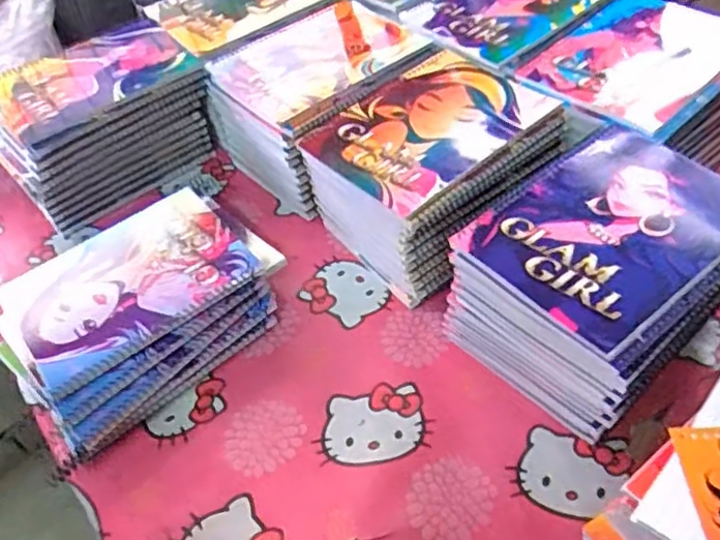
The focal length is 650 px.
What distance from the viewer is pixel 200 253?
59.8 centimetres

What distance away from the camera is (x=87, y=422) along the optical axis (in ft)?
1.705

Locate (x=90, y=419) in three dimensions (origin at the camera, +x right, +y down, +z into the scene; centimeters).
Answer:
(-21.5, 11.9, 52.0)

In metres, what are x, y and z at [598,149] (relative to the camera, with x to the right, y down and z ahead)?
(0.200, -0.101, 0.547)

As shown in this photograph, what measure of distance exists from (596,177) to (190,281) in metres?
0.354

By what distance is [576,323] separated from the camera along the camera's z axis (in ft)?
1.447

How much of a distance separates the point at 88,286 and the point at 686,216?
1.631 ft

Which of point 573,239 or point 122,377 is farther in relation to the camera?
point 122,377

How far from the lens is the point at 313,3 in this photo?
767mm

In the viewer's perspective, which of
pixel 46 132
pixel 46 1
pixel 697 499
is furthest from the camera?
pixel 46 1

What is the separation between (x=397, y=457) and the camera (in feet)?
1.687

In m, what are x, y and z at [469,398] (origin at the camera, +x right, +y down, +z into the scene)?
(0.090, 0.106, 0.540)

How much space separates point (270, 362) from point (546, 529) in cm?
26.7

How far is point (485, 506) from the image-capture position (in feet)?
1.582

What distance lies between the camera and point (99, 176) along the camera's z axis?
2.311 feet

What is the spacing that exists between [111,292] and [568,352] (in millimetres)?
386

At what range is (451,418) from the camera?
530 mm

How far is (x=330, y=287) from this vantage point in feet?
2.081

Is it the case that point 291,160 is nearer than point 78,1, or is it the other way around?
point 291,160

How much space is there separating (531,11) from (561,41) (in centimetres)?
6.8

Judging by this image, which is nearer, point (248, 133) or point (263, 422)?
point (263, 422)

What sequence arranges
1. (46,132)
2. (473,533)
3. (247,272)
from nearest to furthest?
(473,533)
(247,272)
(46,132)

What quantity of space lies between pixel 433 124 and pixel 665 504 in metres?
0.362
